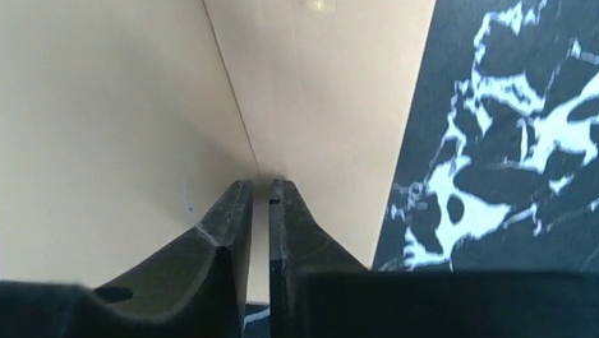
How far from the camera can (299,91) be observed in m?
0.139

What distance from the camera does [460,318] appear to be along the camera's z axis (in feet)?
0.109

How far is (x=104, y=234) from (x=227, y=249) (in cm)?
7.3

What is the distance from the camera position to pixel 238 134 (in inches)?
5.71

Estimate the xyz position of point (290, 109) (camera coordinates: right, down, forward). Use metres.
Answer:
(-0.002, -0.016, 0.141)

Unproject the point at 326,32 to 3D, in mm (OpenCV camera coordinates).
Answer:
(6, -33, 131)

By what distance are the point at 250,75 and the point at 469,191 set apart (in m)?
0.069

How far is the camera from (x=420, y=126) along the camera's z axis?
0.477ft

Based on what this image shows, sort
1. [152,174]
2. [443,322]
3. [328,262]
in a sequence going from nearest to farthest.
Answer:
[443,322]
[328,262]
[152,174]

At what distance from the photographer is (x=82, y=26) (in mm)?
129

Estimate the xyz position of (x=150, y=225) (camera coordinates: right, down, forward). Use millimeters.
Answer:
(-43, 16, 160)

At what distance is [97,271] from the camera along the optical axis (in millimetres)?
169

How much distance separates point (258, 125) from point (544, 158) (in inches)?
3.05

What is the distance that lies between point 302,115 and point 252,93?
1.4 cm

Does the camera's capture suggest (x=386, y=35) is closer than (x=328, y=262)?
No

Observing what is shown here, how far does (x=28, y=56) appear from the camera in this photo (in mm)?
133

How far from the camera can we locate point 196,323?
7.2 centimetres

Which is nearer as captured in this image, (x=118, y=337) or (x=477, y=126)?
(x=118, y=337)

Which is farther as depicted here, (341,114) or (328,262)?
(341,114)

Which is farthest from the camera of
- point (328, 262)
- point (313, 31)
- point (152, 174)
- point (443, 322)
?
point (152, 174)

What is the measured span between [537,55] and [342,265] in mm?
83

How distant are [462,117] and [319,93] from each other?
0.124 ft

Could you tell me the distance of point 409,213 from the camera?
0.159m
